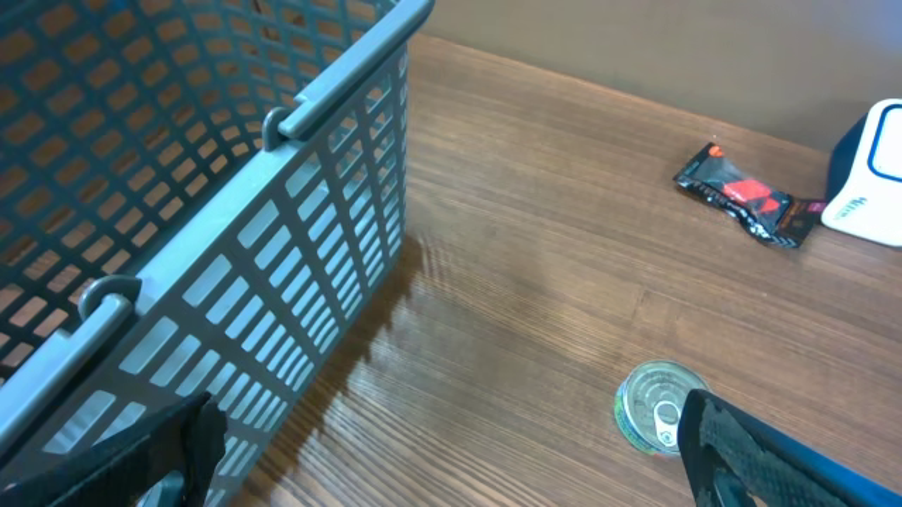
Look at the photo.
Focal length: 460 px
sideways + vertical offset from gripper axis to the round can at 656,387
16.9 centimetres right / 19.3 centimetres down.

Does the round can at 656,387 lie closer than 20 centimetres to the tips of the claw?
Nope.

